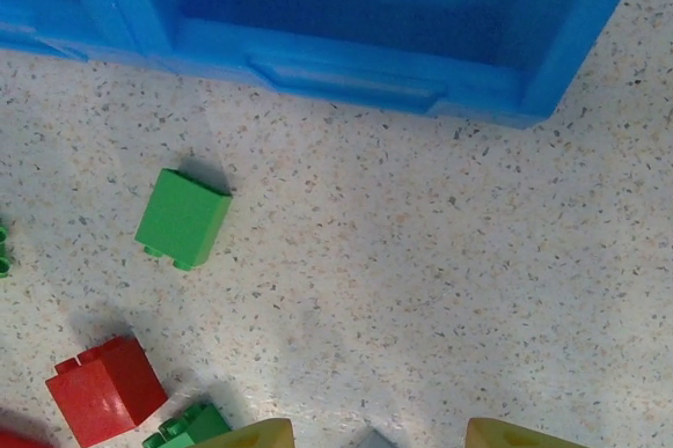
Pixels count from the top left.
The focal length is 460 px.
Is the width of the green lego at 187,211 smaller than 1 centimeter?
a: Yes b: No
b
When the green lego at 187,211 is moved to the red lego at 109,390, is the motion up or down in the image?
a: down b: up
a
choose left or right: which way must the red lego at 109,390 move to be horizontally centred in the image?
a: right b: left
a
